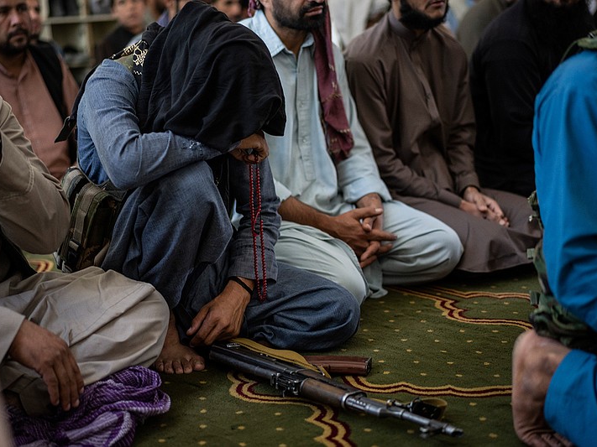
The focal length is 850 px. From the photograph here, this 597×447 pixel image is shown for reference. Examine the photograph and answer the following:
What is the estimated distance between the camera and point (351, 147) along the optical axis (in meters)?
3.29

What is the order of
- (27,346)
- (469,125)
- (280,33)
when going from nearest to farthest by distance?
(27,346), (280,33), (469,125)

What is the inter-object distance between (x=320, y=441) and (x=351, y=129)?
172cm

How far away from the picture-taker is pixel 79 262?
233 cm

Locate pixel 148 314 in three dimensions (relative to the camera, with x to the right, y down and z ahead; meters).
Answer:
(-0.37, 0.23, 2.11)

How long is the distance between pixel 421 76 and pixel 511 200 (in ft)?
2.18

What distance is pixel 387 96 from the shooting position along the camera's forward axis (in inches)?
140

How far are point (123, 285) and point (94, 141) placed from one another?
389mm

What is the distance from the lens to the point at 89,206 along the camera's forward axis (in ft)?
7.57

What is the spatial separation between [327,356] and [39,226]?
0.86 meters

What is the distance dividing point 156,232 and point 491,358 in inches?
39.2

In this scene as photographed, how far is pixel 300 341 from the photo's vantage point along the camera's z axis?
8.02 ft

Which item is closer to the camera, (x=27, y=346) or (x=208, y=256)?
(x=27, y=346)

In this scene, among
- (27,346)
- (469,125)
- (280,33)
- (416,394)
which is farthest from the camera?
(469,125)

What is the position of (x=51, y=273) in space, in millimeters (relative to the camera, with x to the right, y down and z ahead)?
(-632, 129, 2167)

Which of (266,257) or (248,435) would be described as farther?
(266,257)

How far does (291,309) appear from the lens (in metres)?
2.48

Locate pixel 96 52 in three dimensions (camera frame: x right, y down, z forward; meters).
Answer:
(-1.50, -1.27, 6.26)

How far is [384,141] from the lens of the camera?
3.51m

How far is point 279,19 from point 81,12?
5.39 metres

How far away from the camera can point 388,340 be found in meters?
2.57

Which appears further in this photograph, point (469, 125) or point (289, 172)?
point (469, 125)

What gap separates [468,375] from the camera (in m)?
2.26
